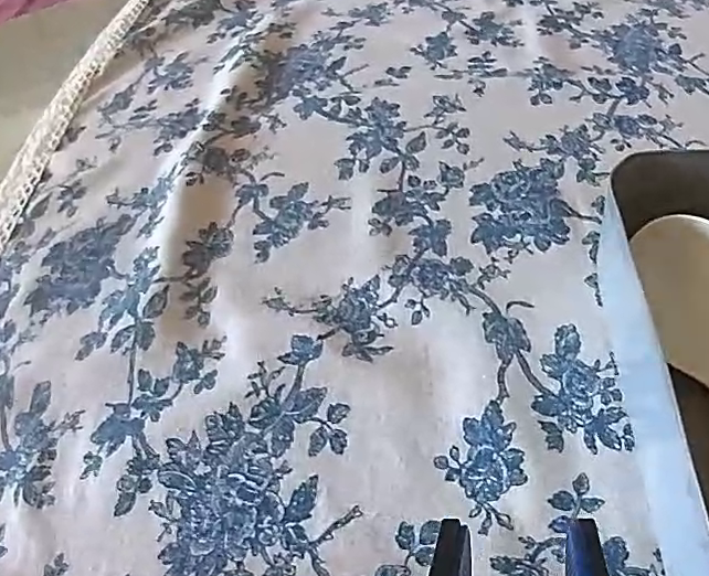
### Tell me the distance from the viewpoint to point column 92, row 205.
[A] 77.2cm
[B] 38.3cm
[B]

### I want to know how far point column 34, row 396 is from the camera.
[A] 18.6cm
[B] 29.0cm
[B]

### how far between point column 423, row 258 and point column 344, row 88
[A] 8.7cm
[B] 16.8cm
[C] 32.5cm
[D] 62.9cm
[B]

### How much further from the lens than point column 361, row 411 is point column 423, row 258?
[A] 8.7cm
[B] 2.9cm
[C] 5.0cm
[C]

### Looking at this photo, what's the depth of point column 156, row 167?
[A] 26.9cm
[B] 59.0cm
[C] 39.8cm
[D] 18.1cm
[C]

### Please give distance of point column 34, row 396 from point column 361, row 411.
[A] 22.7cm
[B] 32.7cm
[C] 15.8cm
[C]

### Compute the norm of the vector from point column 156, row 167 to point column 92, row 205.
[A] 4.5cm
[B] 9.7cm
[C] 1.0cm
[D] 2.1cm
[A]

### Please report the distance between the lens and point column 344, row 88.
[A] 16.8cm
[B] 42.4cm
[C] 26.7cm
[B]

